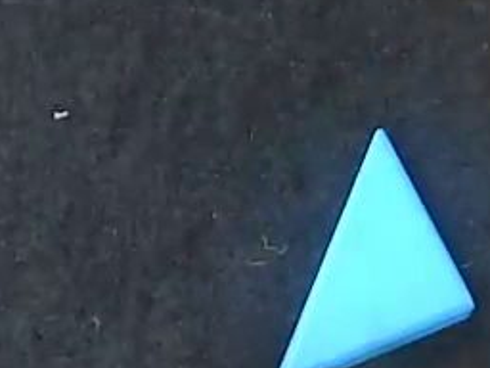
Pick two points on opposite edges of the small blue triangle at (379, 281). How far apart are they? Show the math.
Real size ≈ 2.4 cm
Edge pixels: (322, 258), (467, 317)
Apparent size = sqrt((467 - 322)^2 + (317 - 258)^2) = 157 px
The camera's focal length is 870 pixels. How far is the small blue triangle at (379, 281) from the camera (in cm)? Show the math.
Depth = focal length * real size / apparent size = 870 * 2.4 / 157 = 13.3 cm
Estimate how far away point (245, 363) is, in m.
0.147
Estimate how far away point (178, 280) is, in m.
0.153
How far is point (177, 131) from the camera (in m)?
0.159
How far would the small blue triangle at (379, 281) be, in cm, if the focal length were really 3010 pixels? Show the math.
Depth = focal length * real size / apparent size = 3010 * 2.4 / 157 = 46.0 cm
